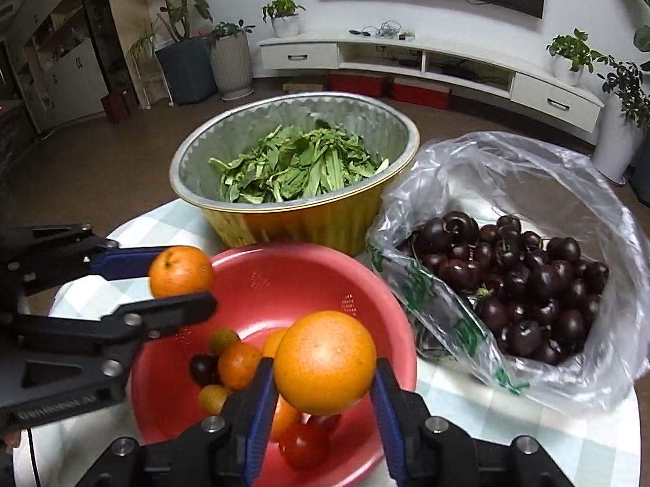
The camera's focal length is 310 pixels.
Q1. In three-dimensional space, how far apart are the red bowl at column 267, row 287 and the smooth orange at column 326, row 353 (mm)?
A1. Around 167 mm.

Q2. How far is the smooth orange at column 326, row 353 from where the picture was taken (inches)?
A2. Close to 4.0 in.

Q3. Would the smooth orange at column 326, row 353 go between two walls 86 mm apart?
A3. Yes

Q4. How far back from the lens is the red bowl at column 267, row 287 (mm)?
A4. About 260 mm.

